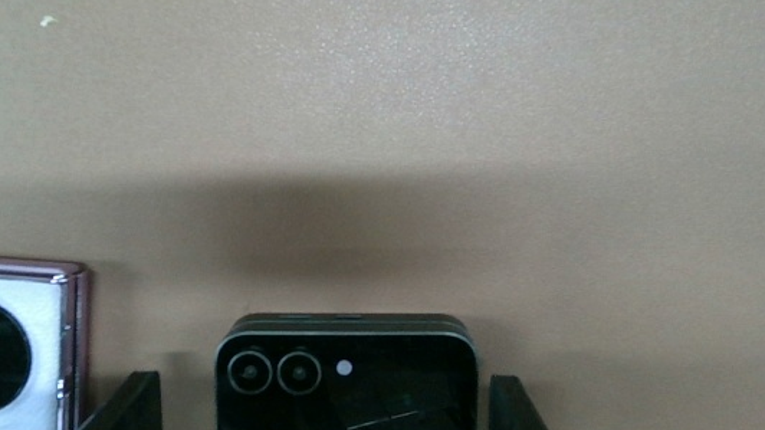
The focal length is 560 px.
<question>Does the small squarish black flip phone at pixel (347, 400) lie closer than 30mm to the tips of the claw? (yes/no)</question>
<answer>Yes</answer>
